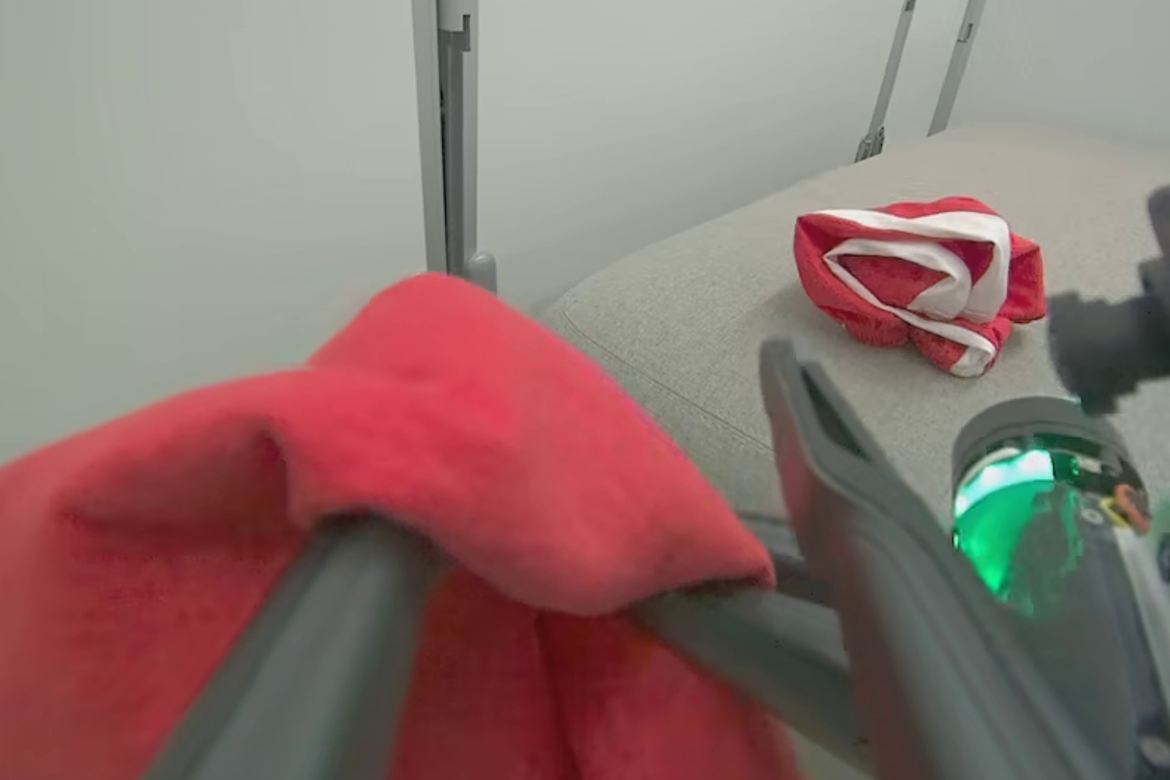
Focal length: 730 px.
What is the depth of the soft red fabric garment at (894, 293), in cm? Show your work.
Real size ~ 15.1 cm
Endpoints: (814, 302), (1042, 277)
Size in the image = sqrt((1042 - 814)**2 + (302 - 277)**2) = 229 px
Depth = focal length * real size / size in the image = 730 * 15.1 / 229 = 48.1 cm
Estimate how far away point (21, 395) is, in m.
0.509
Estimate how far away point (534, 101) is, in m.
0.793
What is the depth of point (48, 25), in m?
0.441
